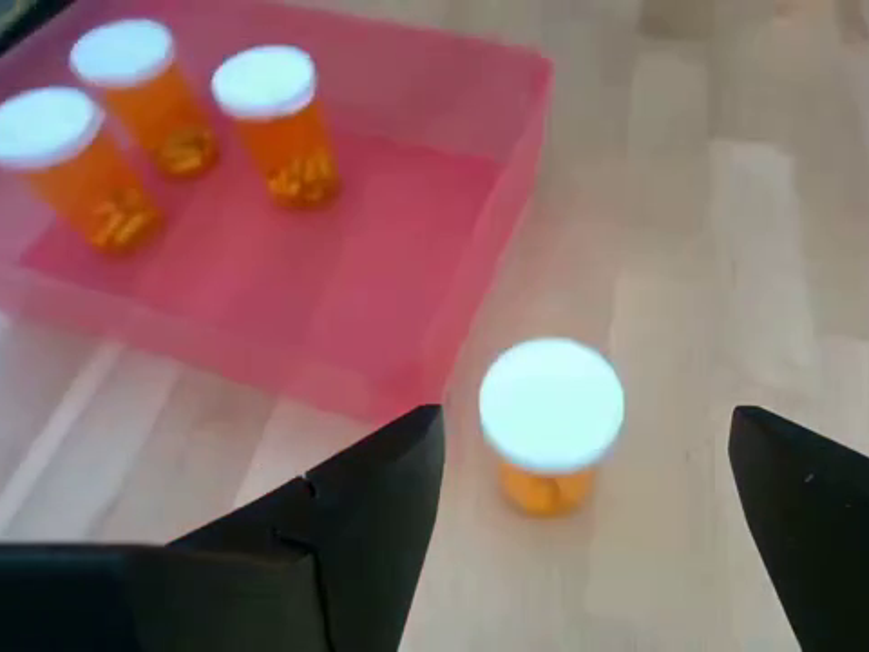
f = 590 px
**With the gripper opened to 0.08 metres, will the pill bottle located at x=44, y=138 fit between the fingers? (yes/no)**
yes

